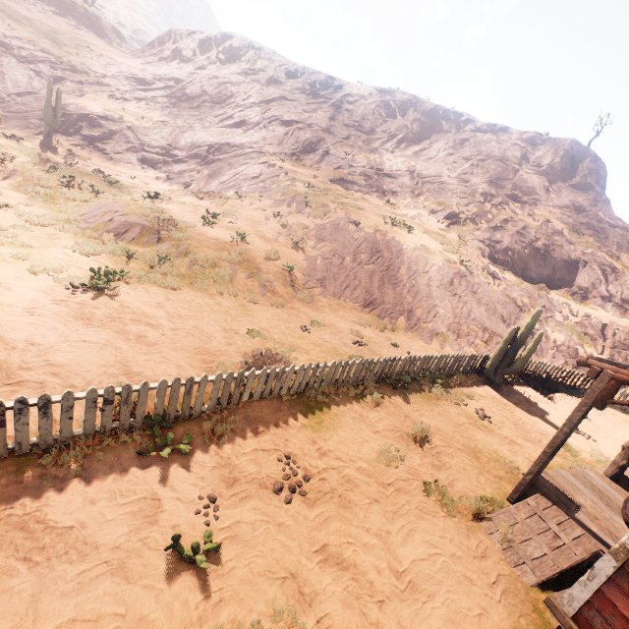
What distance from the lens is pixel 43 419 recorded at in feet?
14.7

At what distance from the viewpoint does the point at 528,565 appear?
205 inches

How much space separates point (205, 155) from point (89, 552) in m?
34.1

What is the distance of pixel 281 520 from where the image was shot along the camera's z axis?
4.91 m

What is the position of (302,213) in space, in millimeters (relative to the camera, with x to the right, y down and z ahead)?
(-762, -6251, 19516)

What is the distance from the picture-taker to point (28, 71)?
33.2 meters

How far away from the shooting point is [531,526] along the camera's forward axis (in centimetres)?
573

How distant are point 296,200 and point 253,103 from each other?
88.7 ft

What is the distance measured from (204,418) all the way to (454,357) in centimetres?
913

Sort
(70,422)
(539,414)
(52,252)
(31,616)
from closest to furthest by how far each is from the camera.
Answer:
(31,616), (70,422), (52,252), (539,414)

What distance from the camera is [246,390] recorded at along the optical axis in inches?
261

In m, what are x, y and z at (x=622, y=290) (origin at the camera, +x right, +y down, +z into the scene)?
(22.96, -1.79, 23.44)

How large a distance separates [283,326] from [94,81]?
4590cm

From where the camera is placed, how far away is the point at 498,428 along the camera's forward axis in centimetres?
946

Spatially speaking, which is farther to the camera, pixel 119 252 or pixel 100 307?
pixel 119 252

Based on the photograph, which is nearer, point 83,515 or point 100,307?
point 83,515

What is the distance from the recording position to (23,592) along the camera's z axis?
3.28 metres

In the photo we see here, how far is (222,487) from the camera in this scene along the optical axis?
16.7ft

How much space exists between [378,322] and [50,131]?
29923 mm

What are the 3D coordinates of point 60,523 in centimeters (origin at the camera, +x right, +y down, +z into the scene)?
(-318, 261, 393)

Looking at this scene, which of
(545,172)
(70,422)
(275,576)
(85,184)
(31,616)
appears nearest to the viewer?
(31,616)

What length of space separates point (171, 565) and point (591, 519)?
24.1ft

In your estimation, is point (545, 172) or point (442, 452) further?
point (545, 172)
